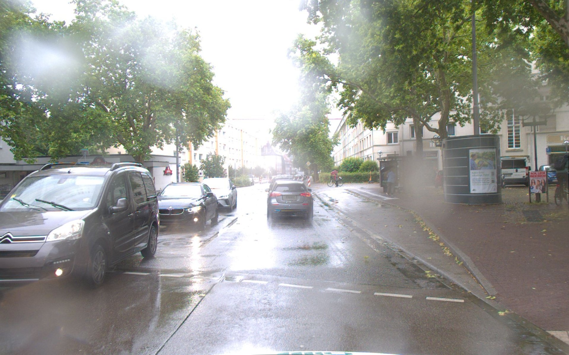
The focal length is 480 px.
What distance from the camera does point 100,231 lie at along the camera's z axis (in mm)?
6581

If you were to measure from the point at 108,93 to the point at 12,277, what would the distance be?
158ft

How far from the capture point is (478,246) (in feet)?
29.9

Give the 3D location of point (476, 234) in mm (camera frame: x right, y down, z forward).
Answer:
(4280, 1315, 10964)

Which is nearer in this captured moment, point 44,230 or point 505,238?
point 44,230

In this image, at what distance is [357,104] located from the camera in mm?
36747

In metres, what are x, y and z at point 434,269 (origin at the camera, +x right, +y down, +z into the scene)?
(2.43, 1.52, 7.99)

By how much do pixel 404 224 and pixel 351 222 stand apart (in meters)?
2.05

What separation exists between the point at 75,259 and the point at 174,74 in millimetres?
36717

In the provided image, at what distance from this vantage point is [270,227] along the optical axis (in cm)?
1734

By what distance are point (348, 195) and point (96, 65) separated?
28160 mm

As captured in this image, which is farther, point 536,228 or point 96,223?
point 536,228

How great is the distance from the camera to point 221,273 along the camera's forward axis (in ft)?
24.7

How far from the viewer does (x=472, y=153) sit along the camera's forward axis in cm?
1947

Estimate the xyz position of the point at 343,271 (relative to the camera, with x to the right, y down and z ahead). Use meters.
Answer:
(0.90, 1.51, 7.80)

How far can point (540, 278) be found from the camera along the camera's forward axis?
21.8ft

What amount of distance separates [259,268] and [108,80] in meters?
47.4

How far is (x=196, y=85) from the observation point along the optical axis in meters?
41.7

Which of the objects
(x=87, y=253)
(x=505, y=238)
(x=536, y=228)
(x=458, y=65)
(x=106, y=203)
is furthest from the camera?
(x=458, y=65)

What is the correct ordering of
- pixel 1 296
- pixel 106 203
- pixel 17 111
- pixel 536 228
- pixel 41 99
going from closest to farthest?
pixel 1 296 < pixel 106 203 < pixel 536 228 < pixel 17 111 < pixel 41 99

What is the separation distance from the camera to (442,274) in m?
7.59

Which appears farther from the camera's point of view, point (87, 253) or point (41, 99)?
point (41, 99)

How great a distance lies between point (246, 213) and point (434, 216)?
7.97m
